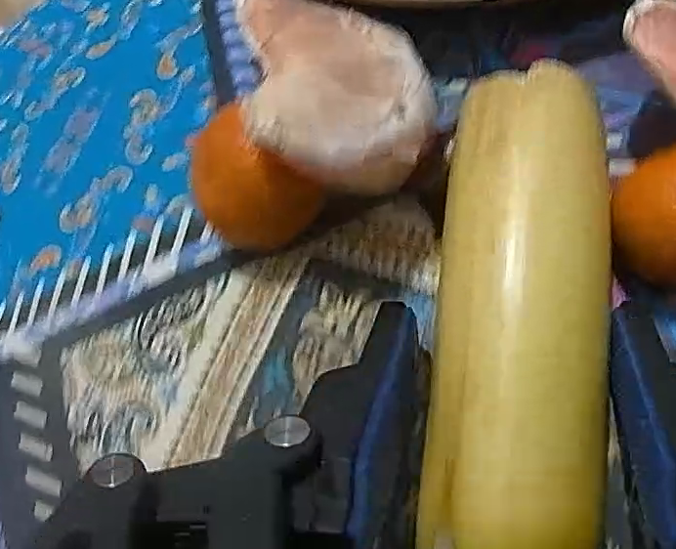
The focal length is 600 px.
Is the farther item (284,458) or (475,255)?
(475,255)

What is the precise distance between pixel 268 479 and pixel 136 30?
20.3 centimetres

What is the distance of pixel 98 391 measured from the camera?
159 millimetres

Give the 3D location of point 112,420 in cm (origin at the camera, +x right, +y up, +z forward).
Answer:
(-6.3, -4.1, 15.4)

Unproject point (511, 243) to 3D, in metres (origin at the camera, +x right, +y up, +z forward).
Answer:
(0.030, 0.005, 0.100)

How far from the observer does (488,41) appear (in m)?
0.17

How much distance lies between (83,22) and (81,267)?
0.400 ft

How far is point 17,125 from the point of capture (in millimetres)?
221

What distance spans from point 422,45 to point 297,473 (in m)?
0.14

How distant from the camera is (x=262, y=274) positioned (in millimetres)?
158

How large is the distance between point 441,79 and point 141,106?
107 mm

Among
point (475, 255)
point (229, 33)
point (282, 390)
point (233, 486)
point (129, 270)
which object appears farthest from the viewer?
point (229, 33)

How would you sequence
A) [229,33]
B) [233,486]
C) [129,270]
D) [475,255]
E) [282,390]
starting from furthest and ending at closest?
[229,33]
[129,270]
[282,390]
[475,255]
[233,486]

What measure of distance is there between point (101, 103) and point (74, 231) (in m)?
0.05

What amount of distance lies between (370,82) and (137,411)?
104 mm

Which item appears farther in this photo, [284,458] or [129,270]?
[129,270]

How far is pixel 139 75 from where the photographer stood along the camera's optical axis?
20.7 cm

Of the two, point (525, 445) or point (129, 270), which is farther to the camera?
point (129, 270)

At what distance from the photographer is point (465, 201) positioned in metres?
0.11

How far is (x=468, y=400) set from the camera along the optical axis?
0.10m

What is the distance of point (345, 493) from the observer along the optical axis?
7.5 cm

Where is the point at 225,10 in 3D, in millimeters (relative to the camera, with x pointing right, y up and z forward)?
(-47, 95, 209)

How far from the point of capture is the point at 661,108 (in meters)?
0.14
